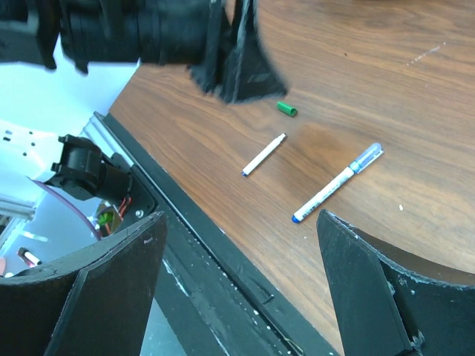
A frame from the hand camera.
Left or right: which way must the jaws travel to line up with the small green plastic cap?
right

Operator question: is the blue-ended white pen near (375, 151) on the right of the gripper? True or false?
true

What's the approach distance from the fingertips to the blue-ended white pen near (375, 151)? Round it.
approximately 16 centimeters

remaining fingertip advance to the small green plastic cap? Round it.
approximately 26 centimeters

